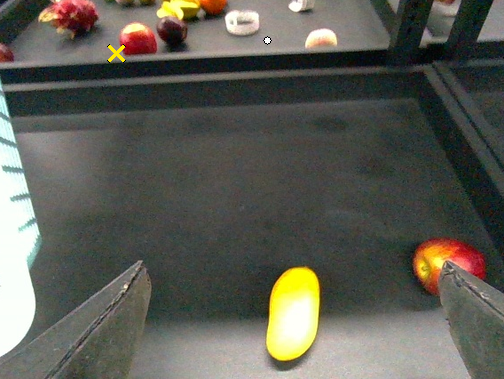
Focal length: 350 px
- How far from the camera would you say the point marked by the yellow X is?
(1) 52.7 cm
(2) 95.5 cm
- (2) 95.5 cm
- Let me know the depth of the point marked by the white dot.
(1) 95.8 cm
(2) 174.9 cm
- (1) 95.8 cm
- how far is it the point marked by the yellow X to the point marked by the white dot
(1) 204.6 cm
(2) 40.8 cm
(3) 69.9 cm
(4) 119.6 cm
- (2) 40.8 cm
